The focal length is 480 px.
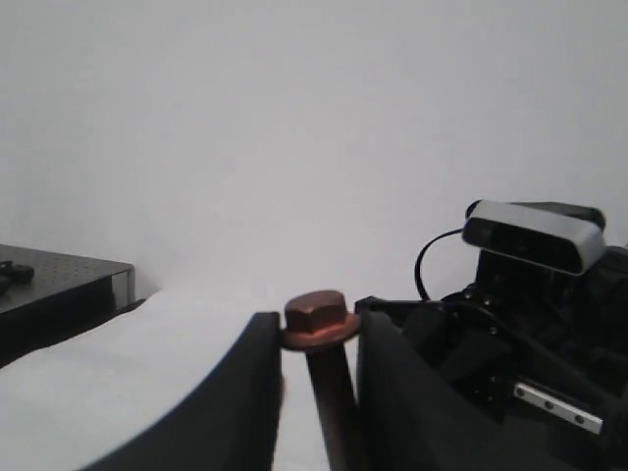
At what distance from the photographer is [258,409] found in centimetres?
8.1

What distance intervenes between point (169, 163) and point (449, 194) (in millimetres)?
504

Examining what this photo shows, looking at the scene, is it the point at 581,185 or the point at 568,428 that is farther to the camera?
the point at 581,185

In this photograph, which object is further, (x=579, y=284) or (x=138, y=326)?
(x=138, y=326)

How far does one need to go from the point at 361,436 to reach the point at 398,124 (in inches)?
27.93

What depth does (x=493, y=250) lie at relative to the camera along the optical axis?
0.31m

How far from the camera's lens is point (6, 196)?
1015mm

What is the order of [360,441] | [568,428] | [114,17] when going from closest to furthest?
1. [360,441]
2. [568,428]
3. [114,17]

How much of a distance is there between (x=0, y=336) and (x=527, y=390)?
701 millimetres

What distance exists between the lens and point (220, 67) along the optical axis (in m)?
0.84

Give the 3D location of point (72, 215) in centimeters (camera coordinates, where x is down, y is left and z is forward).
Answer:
(0.2, 48.5, 97.8)

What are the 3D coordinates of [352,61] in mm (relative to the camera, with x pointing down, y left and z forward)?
(-247, -62, 784)

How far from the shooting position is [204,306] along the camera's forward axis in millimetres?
905

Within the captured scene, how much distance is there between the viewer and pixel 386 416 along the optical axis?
8.2 cm

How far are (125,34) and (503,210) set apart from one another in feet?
2.64

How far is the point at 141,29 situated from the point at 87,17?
0.369 feet

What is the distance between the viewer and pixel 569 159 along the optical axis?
718mm

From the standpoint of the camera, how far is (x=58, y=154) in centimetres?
96.0

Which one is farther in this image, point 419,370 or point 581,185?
point 581,185

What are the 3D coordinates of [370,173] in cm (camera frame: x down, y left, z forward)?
(-6.9, -9.3, 80.2)

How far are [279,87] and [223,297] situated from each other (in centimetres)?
39.9

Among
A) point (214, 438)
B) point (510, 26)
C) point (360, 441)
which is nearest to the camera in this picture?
point (214, 438)

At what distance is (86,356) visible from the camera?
0.69 metres
